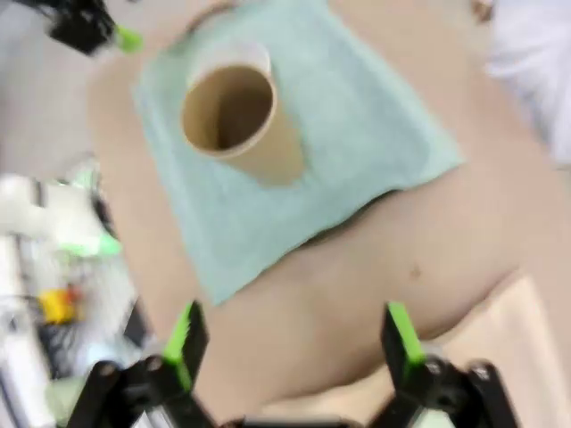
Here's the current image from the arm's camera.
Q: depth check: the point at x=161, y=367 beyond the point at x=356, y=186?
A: no
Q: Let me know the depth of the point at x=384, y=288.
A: 0.350 m
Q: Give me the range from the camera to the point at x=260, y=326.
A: 0.382 m
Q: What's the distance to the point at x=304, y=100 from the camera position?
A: 0.396 m
